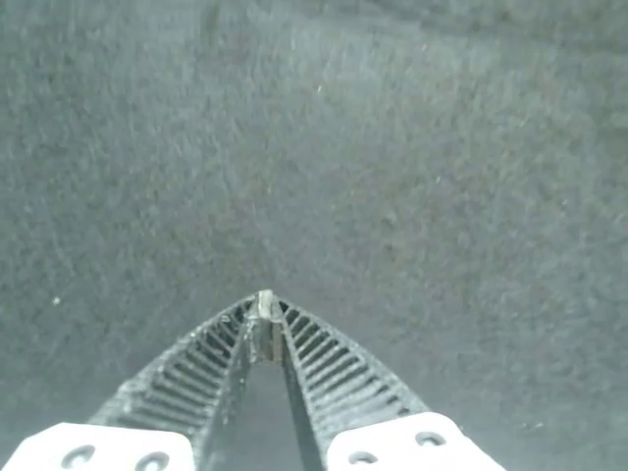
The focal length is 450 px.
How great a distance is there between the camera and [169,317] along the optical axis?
146mm

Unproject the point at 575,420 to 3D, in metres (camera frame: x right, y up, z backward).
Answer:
(0.085, -0.059, -0.139)

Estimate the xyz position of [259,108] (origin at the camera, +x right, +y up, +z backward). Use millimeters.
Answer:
(-15, 43, -155)

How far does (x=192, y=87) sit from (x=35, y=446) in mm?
121

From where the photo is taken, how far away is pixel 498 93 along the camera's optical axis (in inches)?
6.11

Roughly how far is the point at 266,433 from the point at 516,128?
0.428ft

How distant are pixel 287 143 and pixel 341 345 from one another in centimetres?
7.9

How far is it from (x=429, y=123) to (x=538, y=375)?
0.292ft

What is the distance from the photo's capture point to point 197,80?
0.157 m

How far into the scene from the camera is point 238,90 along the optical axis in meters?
0.157

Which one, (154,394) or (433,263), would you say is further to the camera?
(433,263)

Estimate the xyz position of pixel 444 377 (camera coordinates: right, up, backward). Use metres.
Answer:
(0.045, -0.046, -0.142)

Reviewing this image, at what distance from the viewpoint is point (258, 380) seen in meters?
0.142

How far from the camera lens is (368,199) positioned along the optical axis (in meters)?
0.150

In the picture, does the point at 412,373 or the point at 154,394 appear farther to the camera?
the point at 412,373

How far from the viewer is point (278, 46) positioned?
0.521 feet

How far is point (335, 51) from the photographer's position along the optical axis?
15.8 cm

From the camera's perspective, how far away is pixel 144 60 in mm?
159

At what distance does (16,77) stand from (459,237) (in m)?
0.164

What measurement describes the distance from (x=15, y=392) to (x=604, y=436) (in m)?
0.187
